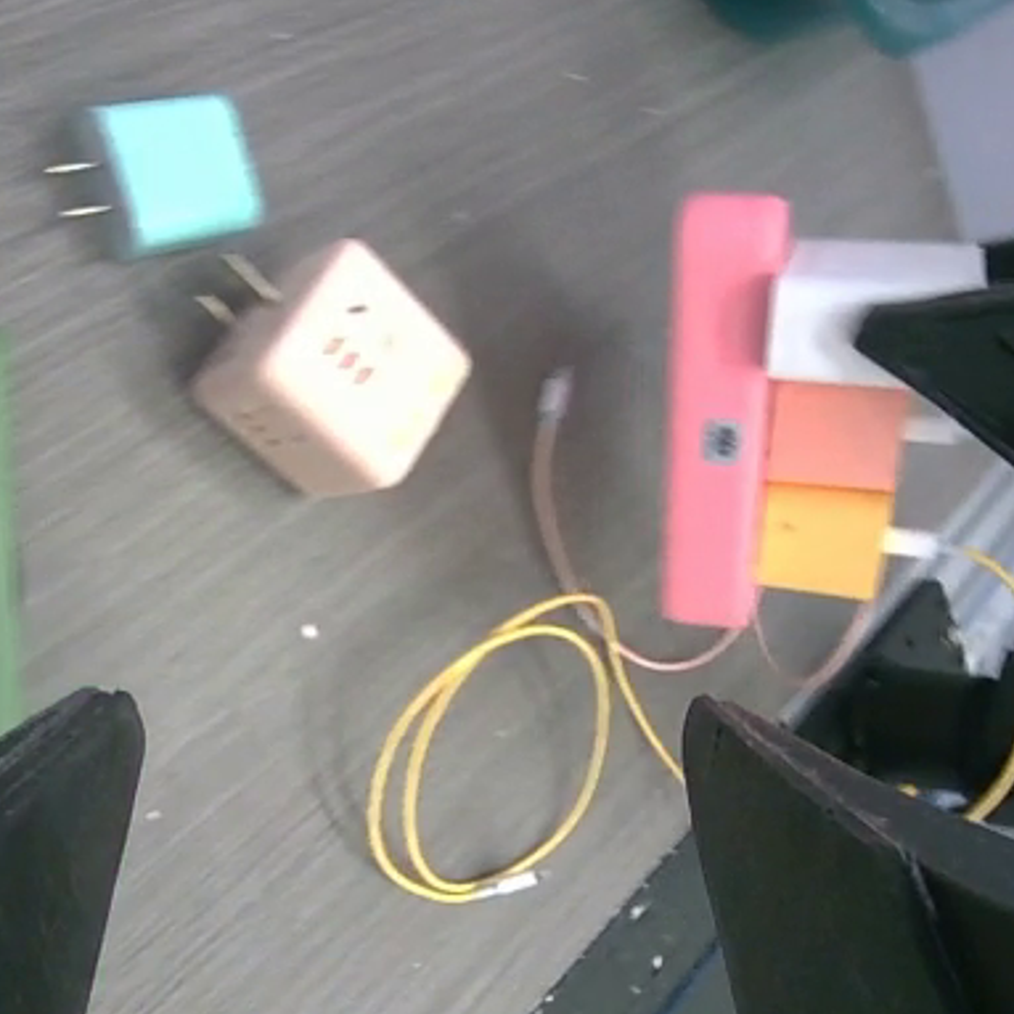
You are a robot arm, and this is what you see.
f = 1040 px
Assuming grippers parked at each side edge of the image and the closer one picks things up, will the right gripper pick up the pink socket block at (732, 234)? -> yes
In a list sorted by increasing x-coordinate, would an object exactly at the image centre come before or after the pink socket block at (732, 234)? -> before
